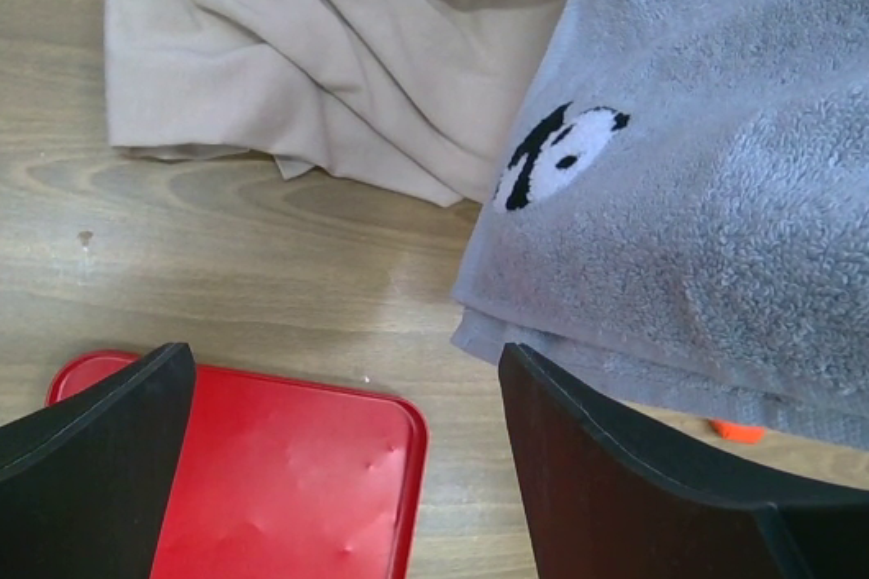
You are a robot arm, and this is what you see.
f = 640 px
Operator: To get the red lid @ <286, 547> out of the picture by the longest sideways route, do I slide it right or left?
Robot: Right.
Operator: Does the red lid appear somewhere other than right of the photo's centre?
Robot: Yes.
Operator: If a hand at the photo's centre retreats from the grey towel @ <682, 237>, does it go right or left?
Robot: Left.
